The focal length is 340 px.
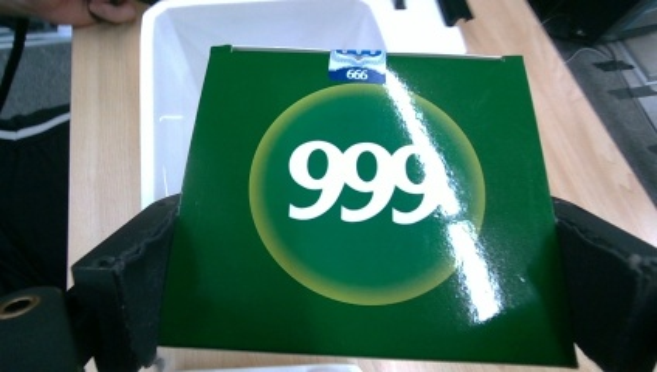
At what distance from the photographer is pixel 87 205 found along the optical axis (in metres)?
0.314

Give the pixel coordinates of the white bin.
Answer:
[166, 99]

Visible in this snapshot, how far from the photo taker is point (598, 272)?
2.70 inches

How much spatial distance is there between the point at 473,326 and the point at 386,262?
0.077 feet

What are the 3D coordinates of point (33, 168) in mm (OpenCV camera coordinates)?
(-341, -20, 387)

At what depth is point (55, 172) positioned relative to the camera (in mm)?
392

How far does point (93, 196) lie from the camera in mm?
318

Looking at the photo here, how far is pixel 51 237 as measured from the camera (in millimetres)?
389

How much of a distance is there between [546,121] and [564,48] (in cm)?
134.1

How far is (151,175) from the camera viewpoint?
7.83 inches

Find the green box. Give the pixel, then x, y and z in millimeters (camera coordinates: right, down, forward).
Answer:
[364, 210], at (9, 6, 82)

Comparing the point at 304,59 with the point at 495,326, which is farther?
the point at 304,59

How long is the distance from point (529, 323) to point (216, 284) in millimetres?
71

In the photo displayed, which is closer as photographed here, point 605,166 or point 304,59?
point 304,59

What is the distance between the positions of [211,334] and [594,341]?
8.2 centimetres

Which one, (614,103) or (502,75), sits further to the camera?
(614,103)

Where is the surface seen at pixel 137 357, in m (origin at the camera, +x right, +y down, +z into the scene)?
(-0.037, 0.034, 0.066)

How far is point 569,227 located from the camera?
7.7cm

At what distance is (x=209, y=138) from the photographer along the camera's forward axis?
3.47 inches
